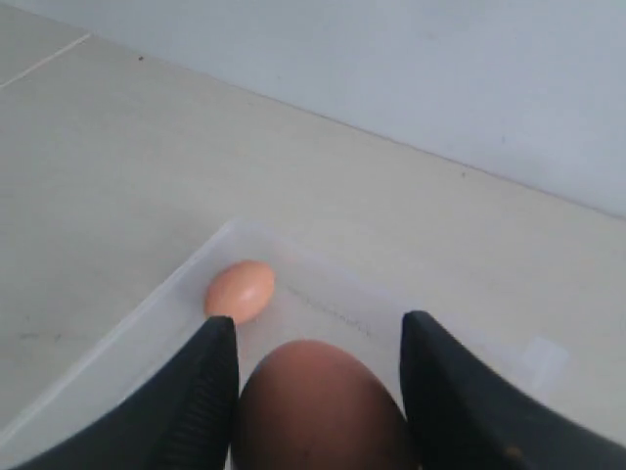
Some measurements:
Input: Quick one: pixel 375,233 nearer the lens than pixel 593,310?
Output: No
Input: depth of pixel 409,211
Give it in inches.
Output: Approximately 17.5 inches
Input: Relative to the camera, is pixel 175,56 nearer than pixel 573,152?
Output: No
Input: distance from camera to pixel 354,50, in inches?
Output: Approximately 18.3 inches
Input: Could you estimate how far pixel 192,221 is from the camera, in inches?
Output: Approximately 18.0 inches
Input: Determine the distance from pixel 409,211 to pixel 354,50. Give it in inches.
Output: Approximately 6.5 inches
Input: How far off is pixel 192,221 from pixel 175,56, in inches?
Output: Approximately 11.5 inches
